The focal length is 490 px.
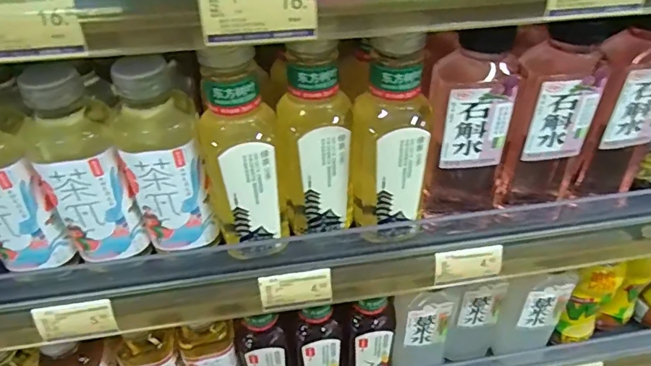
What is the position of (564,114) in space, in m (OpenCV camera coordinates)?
(0.192, -0.055, 0.391)

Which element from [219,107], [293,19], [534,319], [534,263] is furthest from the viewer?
[534,319]

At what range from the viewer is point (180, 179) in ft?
1.283

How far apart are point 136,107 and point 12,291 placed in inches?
8.05

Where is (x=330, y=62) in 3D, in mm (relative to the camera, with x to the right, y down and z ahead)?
(4, -93, 374)

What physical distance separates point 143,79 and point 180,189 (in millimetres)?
93

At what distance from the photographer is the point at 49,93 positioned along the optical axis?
1.135ft

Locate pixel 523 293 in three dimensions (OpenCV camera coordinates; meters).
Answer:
(0.230, 0.128, 0.567)

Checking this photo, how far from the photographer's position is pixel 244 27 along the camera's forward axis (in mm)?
282

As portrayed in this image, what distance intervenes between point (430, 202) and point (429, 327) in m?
0.168

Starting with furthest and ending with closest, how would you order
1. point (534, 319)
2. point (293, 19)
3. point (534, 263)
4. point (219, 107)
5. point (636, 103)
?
point (534, 319)
point (534, 263)
point (636, 103)
point (219, 107)
point (293, 19)

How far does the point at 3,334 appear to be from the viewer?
442mm

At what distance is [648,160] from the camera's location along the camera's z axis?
0.462 m

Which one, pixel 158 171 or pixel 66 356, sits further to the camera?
pixel 66 356

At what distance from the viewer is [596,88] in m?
0.380

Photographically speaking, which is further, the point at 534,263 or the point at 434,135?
the point at 534,263

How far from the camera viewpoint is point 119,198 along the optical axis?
1.309 feet

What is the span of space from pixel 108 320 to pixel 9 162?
0.537ft

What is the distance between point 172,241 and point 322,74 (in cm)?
20.2

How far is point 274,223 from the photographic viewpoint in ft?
1.418

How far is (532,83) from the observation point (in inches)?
15.58

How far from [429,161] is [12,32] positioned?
302 mm

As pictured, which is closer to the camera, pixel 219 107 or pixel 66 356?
pixel 219 107
